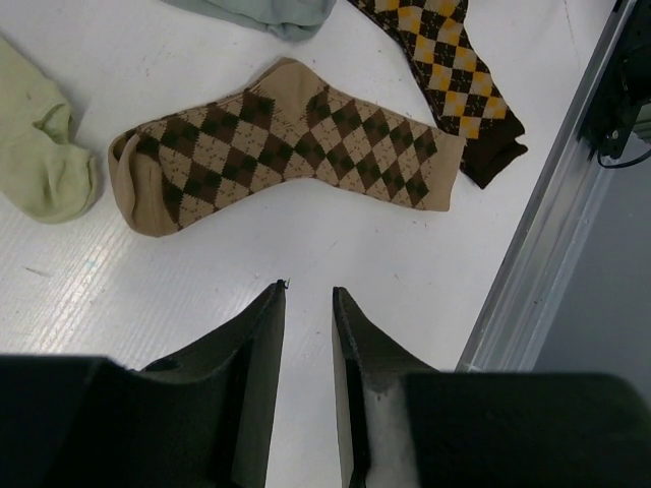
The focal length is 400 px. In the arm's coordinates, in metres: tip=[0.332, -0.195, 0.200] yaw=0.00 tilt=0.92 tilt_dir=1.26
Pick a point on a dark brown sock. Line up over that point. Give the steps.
Dark brown sock: at (449, 71)
Going straight down, the gripper lands at: (232, 262)
Gap right in the picture ≈ 0.201 m
Gap up in the picture ≈ 0.180 m
Picture right, in the arm's axes = (cos(yaw), sin(yaw)) = (cos(0.00), sin(0.00)) = (1.000, 0.000)
Picture up, in the arm's axes = (-sin(yaw), cos(yaw)) = (0.000, 1.000)
Move = gap right · picture right + gap up · picture up = 0.201 · (1.000, 0.000) + 0.180 · (0.000, 1.000) = (0.201, 0.180) m
New position = tip + move = (0.332, -0.195) + (0.201, 0.180) = (0.533, -0.015) m
Distance to move = √(0.201² + 0.180²) = 0.270 m
Lined up before the move (within 0.02 m)? 0.270 ≥ 0.02, so no
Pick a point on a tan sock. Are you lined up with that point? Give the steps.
Tan sock: at (295, 147)
Going straight down, the gripper lands at: (232, 262)
Gap right in the picture ≈ 0.047 m
Gap up in the picture ≈ 0.093 m
Picture right, in the arm's axes = (cos(yaw), sin(yaw)) = (cos(0.00), sin(0.00)) = (1.000, 0.000)
Picture up, in the arm's axes = (-sin(yaw), cos(yaw)) = (0.000, 1.000)
Move = gap right · picture right + gap up · picture up = 0.047 · (1.000, 0.000) + 0.093 · (0.000, 1.000) = (0.047, 0.093) m
New position = tip + move = (0.332, -0.195) + (0.047, 0.093) = (0.379, -0.102) m
Distance to move = √(0.047² + 0.093²) = 0.104 m
Lined up (within 0.02 m)? 0.104 ≥ 0.02, so no
